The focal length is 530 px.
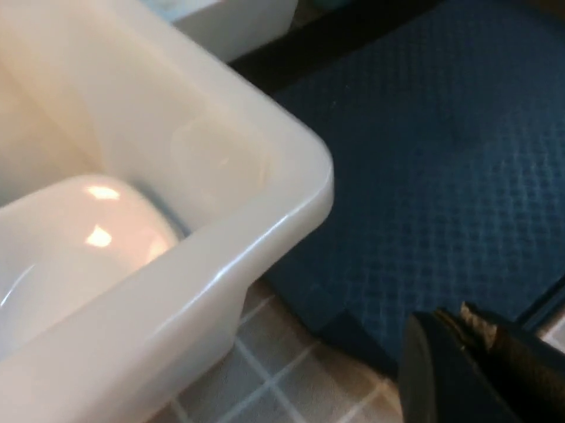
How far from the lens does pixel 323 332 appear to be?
0.300 m

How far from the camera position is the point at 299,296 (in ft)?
0.995

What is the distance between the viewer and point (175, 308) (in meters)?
0.171

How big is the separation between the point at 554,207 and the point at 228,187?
0.821 feet

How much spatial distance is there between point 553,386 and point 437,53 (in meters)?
0.447

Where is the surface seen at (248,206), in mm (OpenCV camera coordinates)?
(-13, -2, 197)

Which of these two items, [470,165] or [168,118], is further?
[470,165]

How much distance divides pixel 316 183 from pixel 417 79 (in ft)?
0.996

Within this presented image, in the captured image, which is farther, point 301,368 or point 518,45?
point 518,45

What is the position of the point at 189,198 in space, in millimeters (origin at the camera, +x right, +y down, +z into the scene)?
(-54, -7, 306)

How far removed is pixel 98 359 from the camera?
0.158 m

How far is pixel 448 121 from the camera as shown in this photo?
43.9cm

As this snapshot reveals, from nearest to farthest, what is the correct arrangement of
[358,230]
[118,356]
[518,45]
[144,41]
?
[118,356], [144,41], [358,230], [518,45]

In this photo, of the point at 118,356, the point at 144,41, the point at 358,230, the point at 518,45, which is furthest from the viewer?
the point at 518,45

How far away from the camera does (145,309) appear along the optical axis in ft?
0.556

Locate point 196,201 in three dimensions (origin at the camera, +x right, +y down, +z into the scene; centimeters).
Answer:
(-4.9, -0.6, 29.8)

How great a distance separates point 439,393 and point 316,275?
0.852 feet

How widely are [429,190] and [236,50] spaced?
0.204 metres

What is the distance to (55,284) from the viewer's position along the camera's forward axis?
0.313m

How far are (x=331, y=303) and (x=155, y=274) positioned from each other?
152mm

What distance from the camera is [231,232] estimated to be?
190 mm

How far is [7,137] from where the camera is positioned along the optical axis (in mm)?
422
